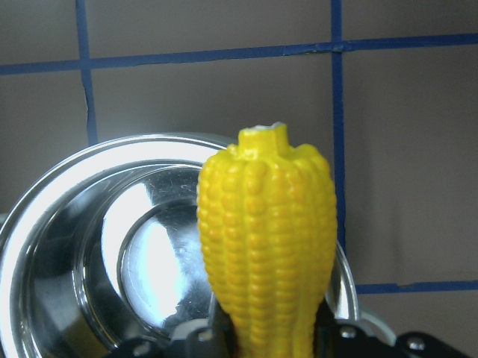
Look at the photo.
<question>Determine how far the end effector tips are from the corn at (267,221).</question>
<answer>62 mm</answer>
